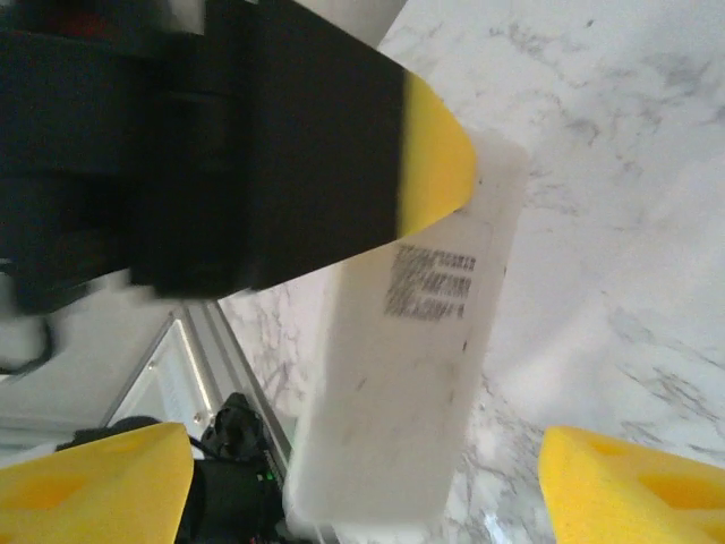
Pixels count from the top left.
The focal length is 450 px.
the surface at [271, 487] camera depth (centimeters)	35
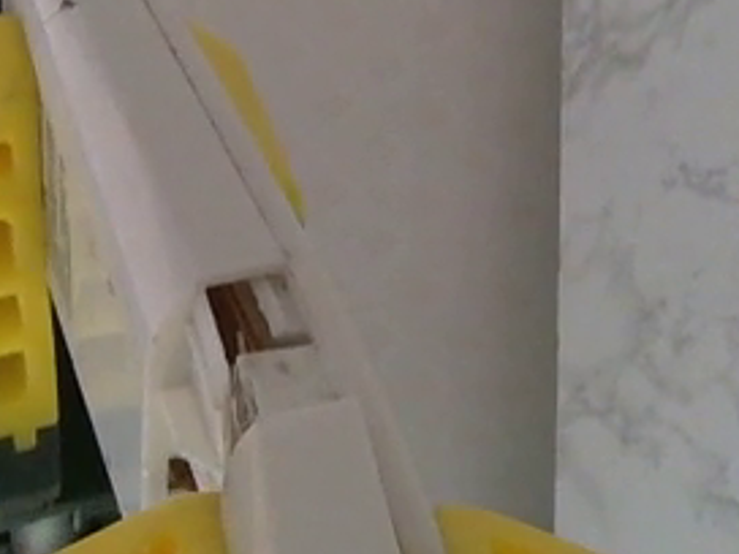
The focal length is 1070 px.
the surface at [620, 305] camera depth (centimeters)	66
